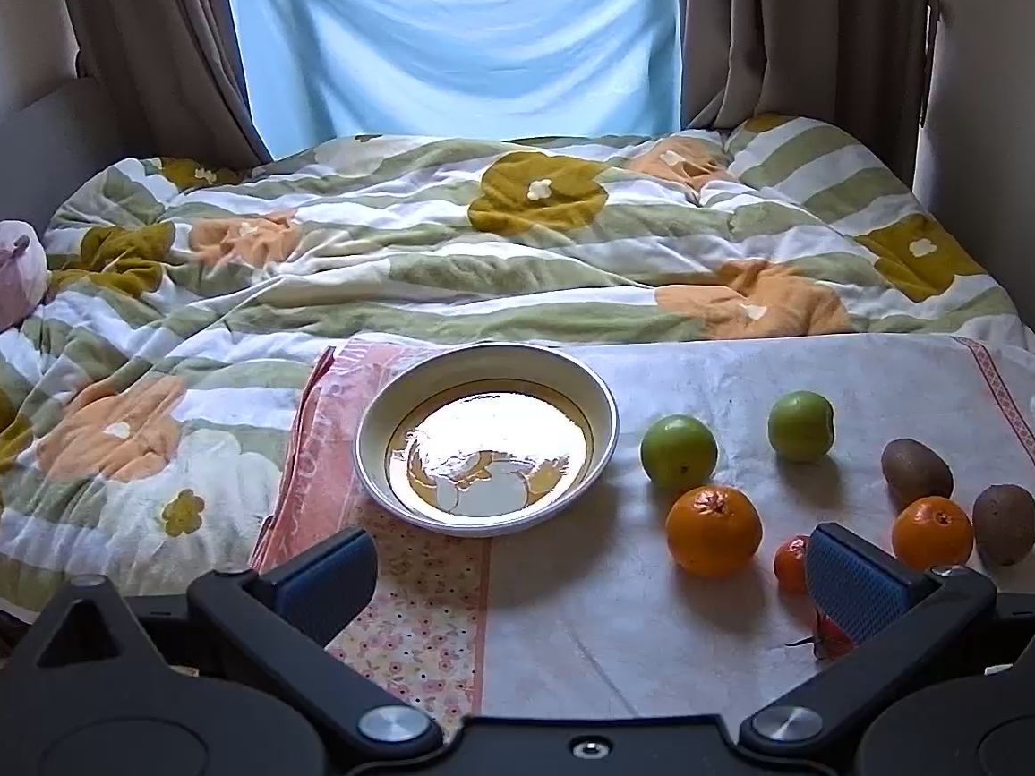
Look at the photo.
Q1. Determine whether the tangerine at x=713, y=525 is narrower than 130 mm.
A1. Yes

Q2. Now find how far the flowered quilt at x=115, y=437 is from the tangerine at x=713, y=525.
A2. Approx. 857 mm

